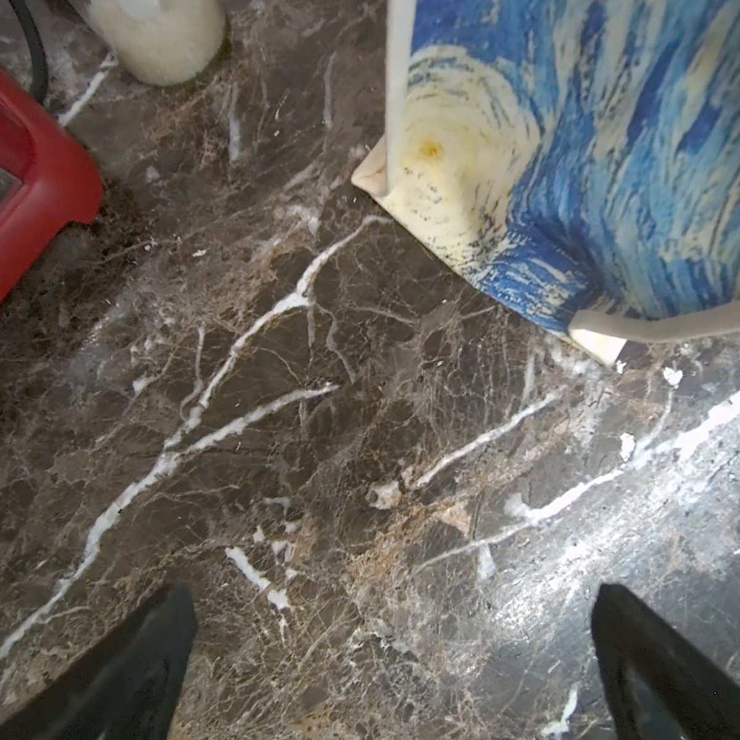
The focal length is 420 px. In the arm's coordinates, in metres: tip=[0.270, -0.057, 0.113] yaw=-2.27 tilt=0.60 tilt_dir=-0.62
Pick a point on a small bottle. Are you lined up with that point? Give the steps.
Small bottle: at (163, 37)
Spot straight below the gripper: (406, 509)
Gap right in the picture ≈ -0.116 m
Gap up in the picture ≈ 0.214 m
Picture right, in the arm's axes = (cos(yaw), sin(yaw)) = (cos(-2.27), sin(-2.27)) = (-0.644, -0.765)
Picture up, in the arm's axes = (-sin(yaw), cos(yaw)) = (0.765, -0.644)
Move = gap right × picture right + gap up × picture up = -0.116 × (-0.644, -0.765) + 0.214 × (0.765, -0.644) = (0.238, -0.049) m
Target = tip + move = (0.270, -0.057) + (0.238, -0.049) = (0.508, -0.106) m
Length of the move = √(0.238² + (-0.049)²) = 0.243 m
Lined up (within 0.02 m)? 0.243 ≥ 0.02, so no
